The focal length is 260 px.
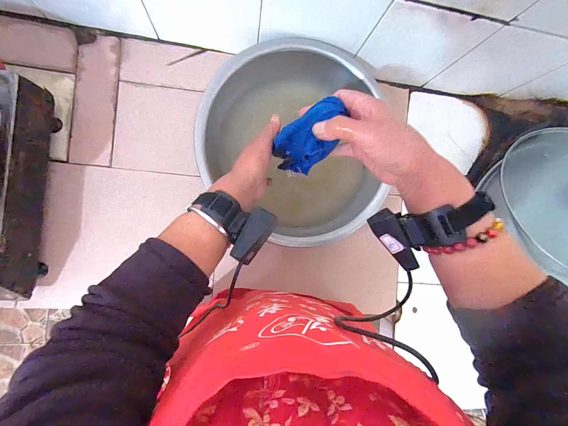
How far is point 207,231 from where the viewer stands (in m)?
0.297

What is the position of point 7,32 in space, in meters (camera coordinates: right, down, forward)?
(-0.496, -0.324, 0.468)

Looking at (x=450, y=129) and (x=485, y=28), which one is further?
(x=450, y=129)

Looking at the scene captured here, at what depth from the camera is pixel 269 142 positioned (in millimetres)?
363

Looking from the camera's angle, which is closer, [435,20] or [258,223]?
[258,223]

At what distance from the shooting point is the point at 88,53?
0.505 meters

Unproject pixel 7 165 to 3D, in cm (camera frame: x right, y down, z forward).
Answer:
(-39.7, -6.8, 37.3)

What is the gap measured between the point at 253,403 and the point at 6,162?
0.475m

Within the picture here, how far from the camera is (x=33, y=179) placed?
1.373 feet

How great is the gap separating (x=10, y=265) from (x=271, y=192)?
0.444 m

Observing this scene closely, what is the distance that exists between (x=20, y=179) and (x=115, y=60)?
0.282 metres

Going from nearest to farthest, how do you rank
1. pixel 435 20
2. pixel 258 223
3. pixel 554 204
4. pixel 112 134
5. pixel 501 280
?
pixel 501 280, pixel 258 223, pixel 435 20, pixel 112 134, pixel 554 204

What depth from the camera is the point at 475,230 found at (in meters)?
0.238

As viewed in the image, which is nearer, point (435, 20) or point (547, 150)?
point (435, 20)

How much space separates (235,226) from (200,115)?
23.7 centimetres

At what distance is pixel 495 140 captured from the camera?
2.166 ft

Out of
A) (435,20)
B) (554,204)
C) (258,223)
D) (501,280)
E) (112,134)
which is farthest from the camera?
(554,204)

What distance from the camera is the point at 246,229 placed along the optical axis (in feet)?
1.055

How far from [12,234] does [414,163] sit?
22.50 inches

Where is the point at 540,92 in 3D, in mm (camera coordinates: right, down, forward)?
(588, -276, 597)

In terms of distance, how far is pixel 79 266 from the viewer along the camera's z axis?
0.508 metres

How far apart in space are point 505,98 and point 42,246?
104.9 cm

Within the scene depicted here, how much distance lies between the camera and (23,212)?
0.414 metres
